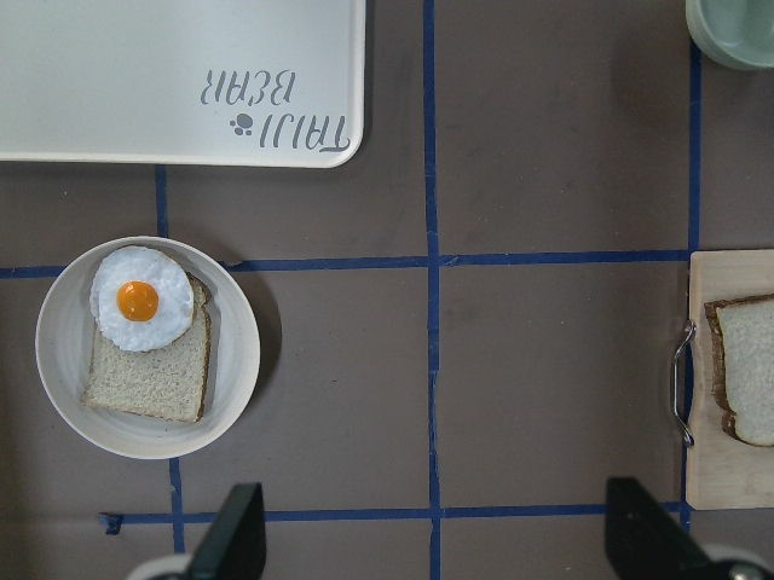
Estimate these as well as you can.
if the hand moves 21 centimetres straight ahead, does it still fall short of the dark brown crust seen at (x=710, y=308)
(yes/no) yes
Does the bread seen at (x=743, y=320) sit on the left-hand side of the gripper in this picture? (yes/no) no
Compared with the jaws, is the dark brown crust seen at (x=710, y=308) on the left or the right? right
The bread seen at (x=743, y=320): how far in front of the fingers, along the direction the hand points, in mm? around 332 millimetres
